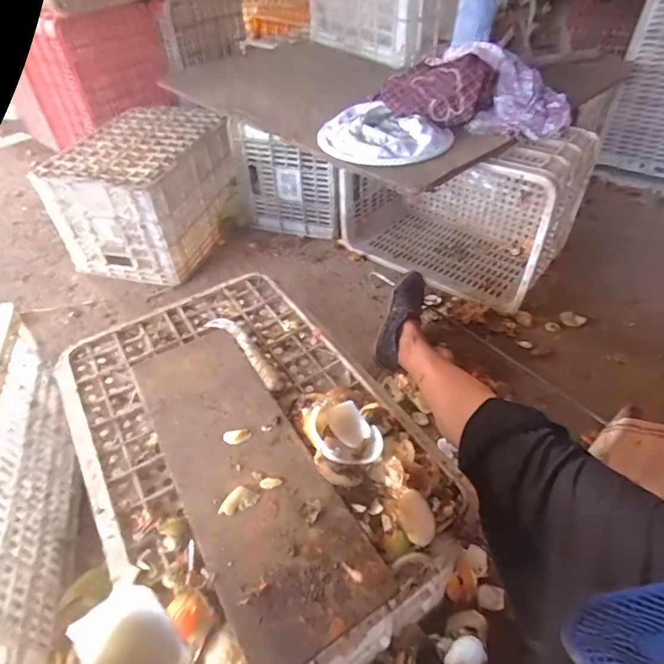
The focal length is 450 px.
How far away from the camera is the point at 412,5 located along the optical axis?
1171 mm

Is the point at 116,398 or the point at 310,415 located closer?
the point at 310,415

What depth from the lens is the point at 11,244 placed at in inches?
49.28

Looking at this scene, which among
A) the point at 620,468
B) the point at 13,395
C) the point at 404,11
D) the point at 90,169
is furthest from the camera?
the point at 404,11

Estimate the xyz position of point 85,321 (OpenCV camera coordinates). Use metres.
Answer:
(-0.580, -0.024, 1.057)

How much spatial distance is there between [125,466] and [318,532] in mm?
233

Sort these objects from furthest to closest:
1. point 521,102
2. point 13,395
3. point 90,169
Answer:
point 90,169 → point 521,102 → point 13,395

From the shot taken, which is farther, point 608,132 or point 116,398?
point 608,132

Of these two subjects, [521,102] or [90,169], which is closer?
[521,102]

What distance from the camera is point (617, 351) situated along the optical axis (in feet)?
3.305

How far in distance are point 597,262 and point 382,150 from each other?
0.780 metres

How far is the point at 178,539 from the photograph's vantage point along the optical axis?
43.5 centimetres

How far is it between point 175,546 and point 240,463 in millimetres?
97

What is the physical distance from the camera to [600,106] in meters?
1.141

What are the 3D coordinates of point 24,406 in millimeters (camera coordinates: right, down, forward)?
(-457, 110, 667)

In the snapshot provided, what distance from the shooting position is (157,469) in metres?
0.491

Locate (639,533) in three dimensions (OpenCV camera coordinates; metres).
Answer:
(0.278, 0.182, 0.406)

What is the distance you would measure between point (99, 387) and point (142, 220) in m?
0.569

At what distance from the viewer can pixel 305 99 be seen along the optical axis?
109.9cm

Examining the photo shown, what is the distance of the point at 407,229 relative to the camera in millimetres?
1274

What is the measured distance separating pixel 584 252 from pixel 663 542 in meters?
1.058

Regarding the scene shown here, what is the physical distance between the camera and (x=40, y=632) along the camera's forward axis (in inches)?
23.05

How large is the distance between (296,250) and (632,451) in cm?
88.7
